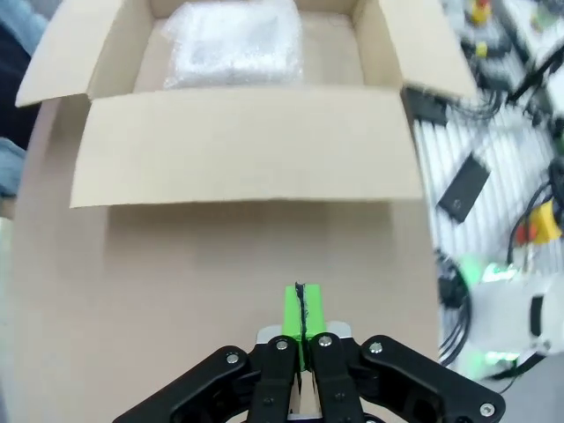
In terms of distance from the camera, does the point at 321,363 exceed the point at 457,322? -> No
Guess how far the point at 489,300 is from the lens. (in mm) -> 421
In this image, is the point at 161,404 over 60 millimetres away from the camera? -> Yes
What's the camera's distance to the point at 61,158? (in mm) -> 392
Give me the depth of the point at 420,233. (in mm) -> 372
Could you work out the distance between the point at 161,404 and the point at 48,233? (in mm) -> 410
